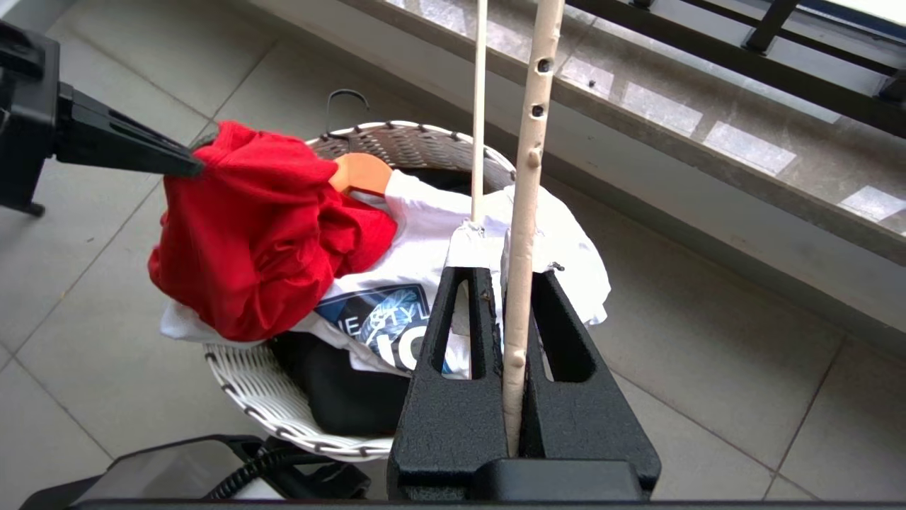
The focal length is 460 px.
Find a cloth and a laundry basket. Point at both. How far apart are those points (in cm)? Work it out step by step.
Cloth: pixel (265, 234), depth ≈ 39.1 cm
Laundry basket: pixel (416, 146), depth ≈ 52.2 cm
Gap in the image plane ≈ 15.8 cm
Depth gap = 52.2 - 39.1 = 13.1 cm
Straight-line distance = √(gap in the image plane² + depth gap²) = √(15.8² + 13.1²) = 20.5 cm
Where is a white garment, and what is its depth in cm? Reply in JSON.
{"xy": [376, 303], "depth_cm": 44.2}
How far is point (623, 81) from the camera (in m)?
0.541
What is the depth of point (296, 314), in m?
0.431
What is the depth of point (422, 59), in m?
0.718
